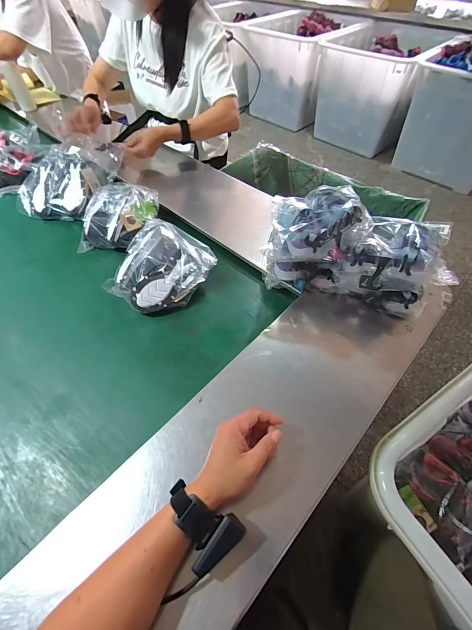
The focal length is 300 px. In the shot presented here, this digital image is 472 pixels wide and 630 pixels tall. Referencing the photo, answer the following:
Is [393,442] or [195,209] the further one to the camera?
[195,209]

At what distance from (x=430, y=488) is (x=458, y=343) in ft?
3.32

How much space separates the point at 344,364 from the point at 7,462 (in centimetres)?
58.7

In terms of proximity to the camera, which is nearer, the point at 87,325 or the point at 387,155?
the point at 87,325

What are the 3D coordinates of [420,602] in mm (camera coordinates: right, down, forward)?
(303, 471, 487)

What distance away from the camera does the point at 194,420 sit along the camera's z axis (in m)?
0.49

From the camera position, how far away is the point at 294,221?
23.23 inches

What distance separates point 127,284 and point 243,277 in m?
0.27

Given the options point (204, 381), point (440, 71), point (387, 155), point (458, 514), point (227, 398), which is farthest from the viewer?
point (387, 155)

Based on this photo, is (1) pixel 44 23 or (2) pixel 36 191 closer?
(2) pixel 36 191

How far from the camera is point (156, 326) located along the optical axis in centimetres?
63.6

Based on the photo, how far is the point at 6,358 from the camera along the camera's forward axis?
59.5 centimetres

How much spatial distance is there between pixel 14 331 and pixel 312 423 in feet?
2.07

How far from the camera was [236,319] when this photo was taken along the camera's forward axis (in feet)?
2.13

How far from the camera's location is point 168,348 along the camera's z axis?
608 mm

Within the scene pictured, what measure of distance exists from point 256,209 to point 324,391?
2.804ft

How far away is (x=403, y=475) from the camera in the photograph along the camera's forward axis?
2.130 ft

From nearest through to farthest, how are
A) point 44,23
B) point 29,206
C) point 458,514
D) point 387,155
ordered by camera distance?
point 458,514 < point 29,206 < point 44,23 < point 387,155

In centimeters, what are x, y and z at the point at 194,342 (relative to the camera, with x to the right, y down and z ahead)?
(-8.7, 5.7, 61.8)

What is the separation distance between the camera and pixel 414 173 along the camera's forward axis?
2.16 m

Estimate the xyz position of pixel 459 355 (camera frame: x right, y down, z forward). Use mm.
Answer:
(1038, 190, 1376)

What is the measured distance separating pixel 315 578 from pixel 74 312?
2.255 ft

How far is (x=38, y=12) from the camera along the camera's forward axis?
114.4 cm
